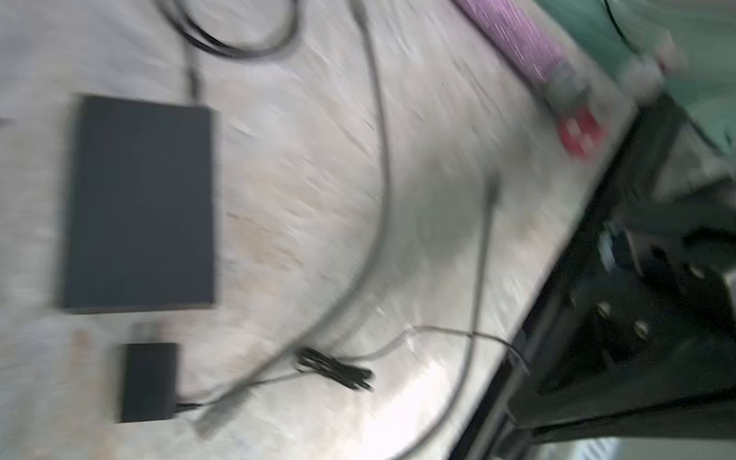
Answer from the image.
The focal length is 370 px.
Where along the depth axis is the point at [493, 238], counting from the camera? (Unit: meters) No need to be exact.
0.41 m
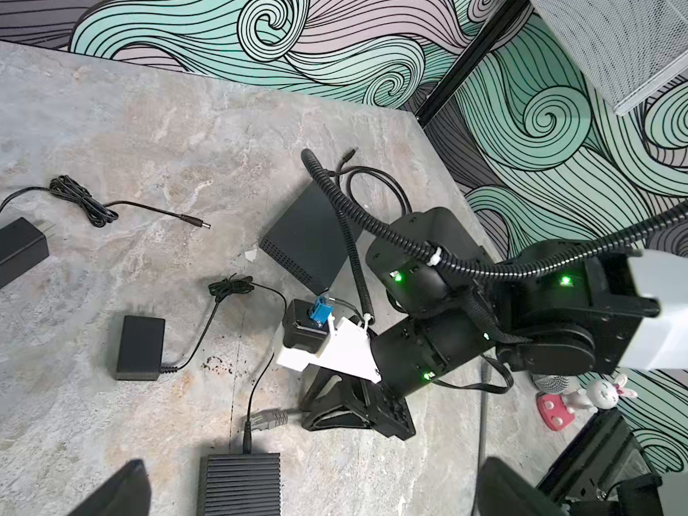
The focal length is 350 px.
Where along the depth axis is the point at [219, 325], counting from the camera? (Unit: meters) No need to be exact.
0.36 m
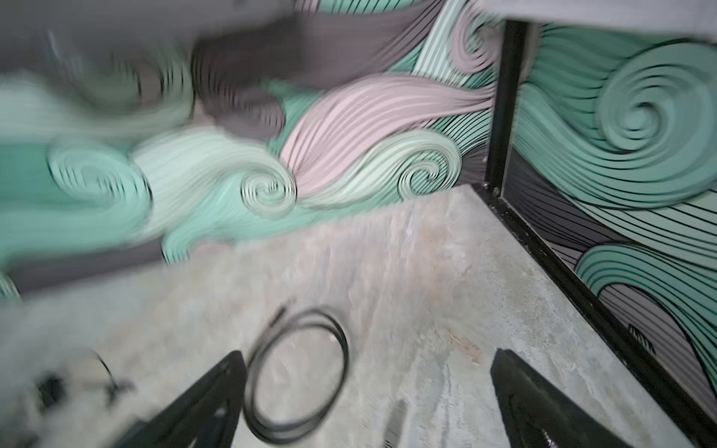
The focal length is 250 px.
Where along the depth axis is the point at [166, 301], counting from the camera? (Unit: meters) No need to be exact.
0.47 m
